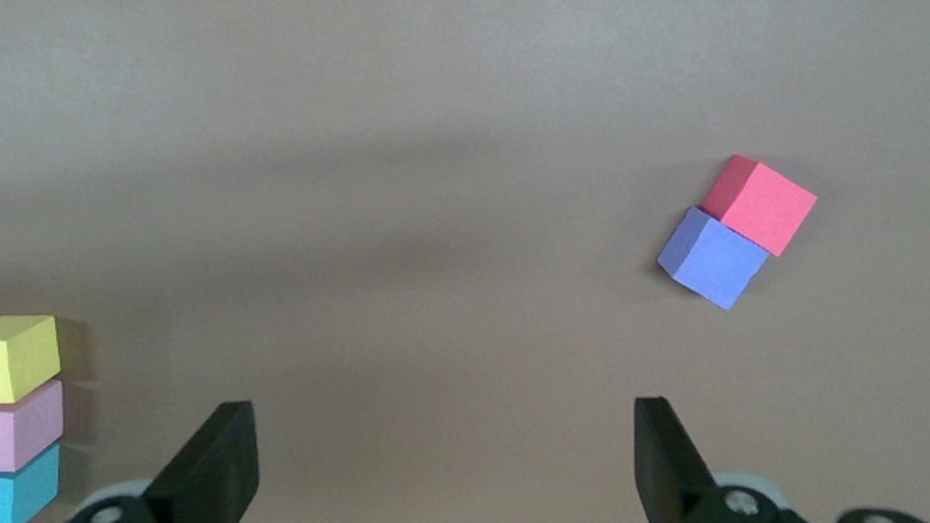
The pink block @ [753, 198] less wide than 4.3 centimeters? Answer in JSON.
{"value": false}
Estimate how far from the lens the pink block @ [753, 198] is. Answer in centimetres. Answer in JSON.
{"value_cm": 53.4}
